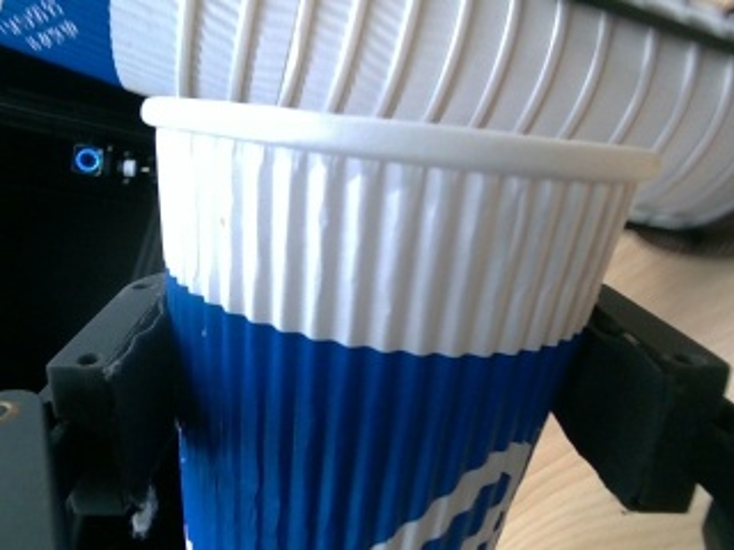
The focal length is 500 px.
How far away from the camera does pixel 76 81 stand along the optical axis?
47.84 inches

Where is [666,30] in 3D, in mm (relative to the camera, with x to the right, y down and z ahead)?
(89, -73, 157)

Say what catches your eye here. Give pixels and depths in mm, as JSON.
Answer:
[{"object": "cup", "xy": [375, 376], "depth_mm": 60}]

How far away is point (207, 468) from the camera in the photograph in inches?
2.75

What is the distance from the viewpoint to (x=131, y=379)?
6.6 centimetres

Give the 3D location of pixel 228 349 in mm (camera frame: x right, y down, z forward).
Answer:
(-18, 10, 63)

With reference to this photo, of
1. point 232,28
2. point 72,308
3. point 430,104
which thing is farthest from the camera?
point 72,308

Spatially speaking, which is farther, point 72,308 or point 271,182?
point 72,308

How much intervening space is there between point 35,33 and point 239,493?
0.152 meters

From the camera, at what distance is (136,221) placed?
125.9cm

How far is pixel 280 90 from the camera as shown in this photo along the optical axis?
0.511 feet

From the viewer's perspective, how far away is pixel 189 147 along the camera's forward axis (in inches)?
2.28

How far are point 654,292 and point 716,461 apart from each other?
0.655 ft

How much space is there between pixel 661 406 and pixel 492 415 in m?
0.024

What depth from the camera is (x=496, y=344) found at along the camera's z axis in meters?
0.062

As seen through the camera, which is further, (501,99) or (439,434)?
(501,99)

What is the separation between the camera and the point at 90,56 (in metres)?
0.148

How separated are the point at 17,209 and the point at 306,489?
4.695ft
